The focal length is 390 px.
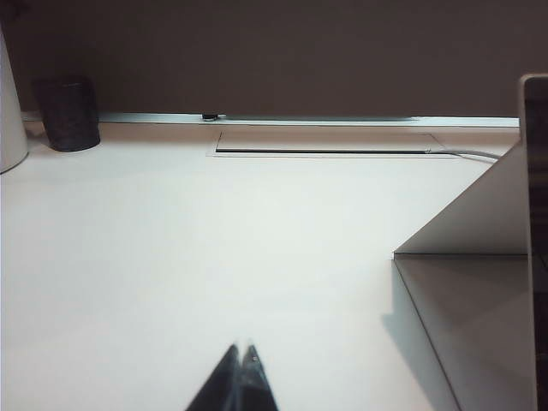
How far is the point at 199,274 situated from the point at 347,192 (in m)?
0.221

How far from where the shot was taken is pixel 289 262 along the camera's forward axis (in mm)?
352

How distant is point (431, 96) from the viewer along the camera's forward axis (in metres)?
0.690

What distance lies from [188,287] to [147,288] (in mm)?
33

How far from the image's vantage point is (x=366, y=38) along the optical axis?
0.622 metres

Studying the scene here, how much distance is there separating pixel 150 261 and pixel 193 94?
406 mm

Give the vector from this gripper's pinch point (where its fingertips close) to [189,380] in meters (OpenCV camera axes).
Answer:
(-0.038, 0.024, 0.026)

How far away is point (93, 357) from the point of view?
0.256 meters

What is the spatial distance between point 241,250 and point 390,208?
0.183 meters

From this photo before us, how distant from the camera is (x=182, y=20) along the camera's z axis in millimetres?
594

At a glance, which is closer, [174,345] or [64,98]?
[174,345]

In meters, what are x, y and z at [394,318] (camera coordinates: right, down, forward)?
(0.087, 0.085, 0.296)

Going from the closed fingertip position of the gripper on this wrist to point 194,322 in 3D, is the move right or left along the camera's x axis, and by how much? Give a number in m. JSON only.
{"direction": "left", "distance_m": 0.044}

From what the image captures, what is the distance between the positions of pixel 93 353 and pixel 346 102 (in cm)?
56.8

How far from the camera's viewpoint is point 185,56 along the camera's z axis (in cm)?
62.8

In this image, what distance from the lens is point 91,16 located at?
22.95 inches

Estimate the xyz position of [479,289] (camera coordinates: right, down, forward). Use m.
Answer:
(0.168, 0.070, 0.328)

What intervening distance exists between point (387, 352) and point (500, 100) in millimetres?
607

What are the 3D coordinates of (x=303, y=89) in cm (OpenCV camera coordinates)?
(4.1, -20.4, 67.1)

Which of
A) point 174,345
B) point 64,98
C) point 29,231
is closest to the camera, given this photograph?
point 174,345

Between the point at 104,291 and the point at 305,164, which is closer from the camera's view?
the point at 104,291

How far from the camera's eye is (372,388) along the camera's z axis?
0.244 m

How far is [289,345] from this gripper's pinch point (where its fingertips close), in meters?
0.059

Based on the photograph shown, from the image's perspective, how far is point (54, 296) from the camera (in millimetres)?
304

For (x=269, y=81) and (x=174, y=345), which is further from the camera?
(x=269, y=81)

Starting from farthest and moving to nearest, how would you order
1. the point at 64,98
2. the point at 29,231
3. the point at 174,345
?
the point at 64,98
the point at 29,231
the point at 174,345
